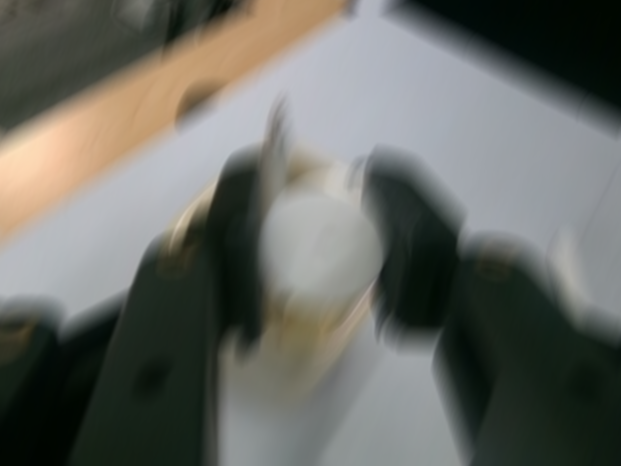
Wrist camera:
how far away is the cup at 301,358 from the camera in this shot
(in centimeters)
Looks like 14.2 centimetres.

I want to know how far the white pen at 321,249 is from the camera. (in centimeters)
The white pen at 321,249 sits about 10.0 centimetres away.

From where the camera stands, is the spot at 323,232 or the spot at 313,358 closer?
It's the spot at 323,232.

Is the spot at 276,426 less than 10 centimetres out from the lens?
nope

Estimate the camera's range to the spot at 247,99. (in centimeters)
Depth: 36.0 centimetres.

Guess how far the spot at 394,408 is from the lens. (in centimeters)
Somewhere near 24.1 centimetres.

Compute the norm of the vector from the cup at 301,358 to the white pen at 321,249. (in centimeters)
~5.7 centimetres

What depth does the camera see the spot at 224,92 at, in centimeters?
Looks like 39.0 centimetres.

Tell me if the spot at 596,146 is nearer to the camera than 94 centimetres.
yep

